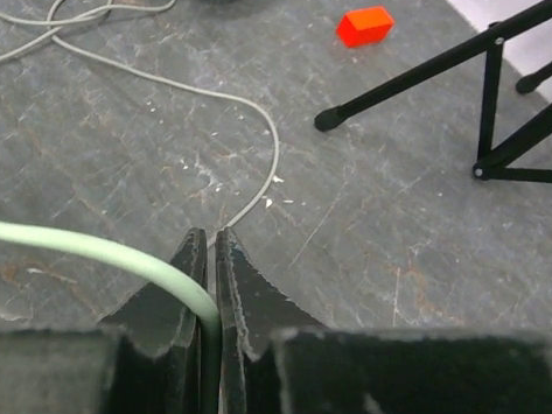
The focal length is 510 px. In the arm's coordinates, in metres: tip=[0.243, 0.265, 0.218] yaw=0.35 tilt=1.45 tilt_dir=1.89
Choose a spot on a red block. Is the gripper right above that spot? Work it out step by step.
Red block: at (365, 26)
Going straight down, the gripper lands at: (140, 374)
Gap right in the picture ≈ 0.195 m
Gap up in the picture ≈ 0.336 m
Picture right, in the arm's axes = (cos(yaw), sin(yaw)) = (cos(0.35), sin(0.35)) = (0.939, 0.343)
Picture up, in the arm's axes = (-sin(yaw), cos(yaw)) = (-0.343, 0.939)
Move = gap right · picture right + gap up · picture up = 0.195 · (0.939, 0.343) + 0.336 · (-0.343, 0.939) = (0.068, 0.382) m
Target = tip + move = (0.243, 0.265) + (0.068, 0.382) = (0.311, 0.647) m
Distance to move = √(0.068² + 0.382²) = 0.388 m
Lined up (within 0.02 m)? 0.388 ≥ 0.02, so no
